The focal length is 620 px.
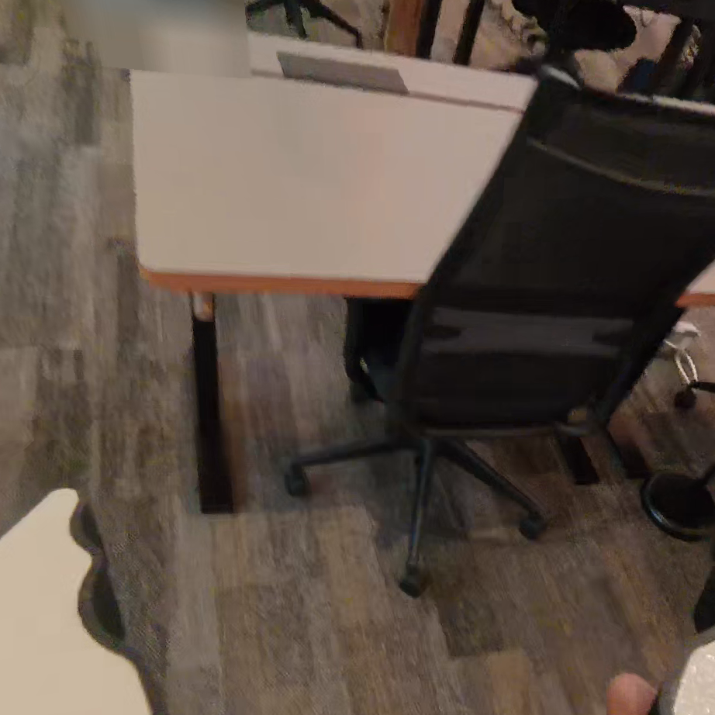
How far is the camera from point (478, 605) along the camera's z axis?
1.410 meters

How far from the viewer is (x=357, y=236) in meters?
1.051

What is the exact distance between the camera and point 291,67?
1.427 m

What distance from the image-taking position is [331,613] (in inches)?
52.95

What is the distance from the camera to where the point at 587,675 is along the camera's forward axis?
4.299 ft

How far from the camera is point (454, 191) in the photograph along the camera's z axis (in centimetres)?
120.8

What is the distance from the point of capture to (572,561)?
60.85 inches
